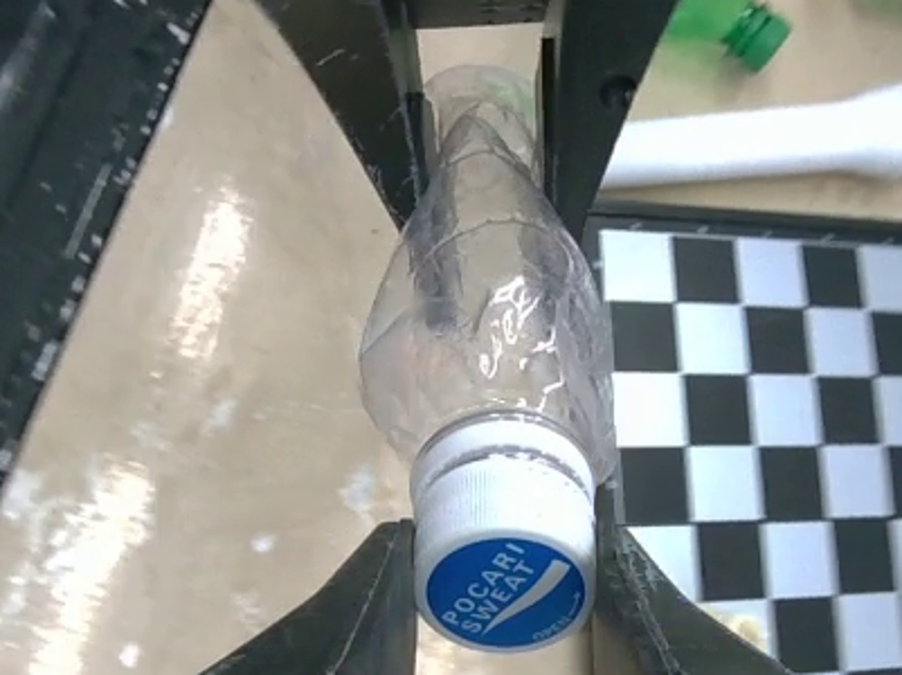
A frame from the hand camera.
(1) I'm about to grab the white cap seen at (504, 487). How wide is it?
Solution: 3 cm
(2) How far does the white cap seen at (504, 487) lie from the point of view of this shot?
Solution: 13 cm
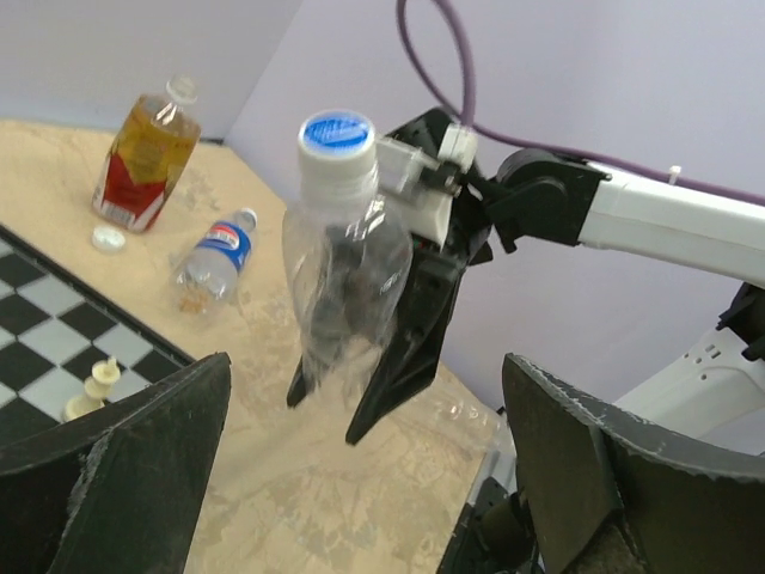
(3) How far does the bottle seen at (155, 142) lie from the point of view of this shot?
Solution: 49 cm
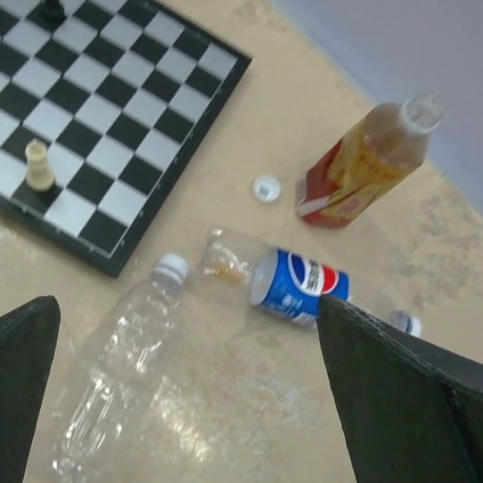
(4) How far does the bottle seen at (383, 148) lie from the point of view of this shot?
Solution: 37 cm
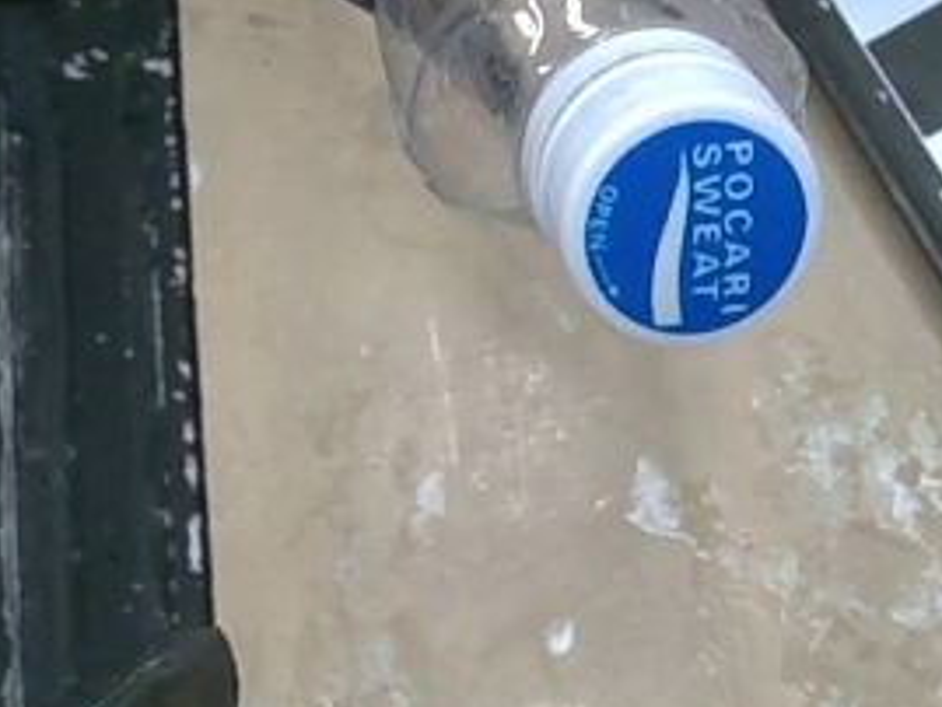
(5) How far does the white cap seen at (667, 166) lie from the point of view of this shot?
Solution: 14 cm
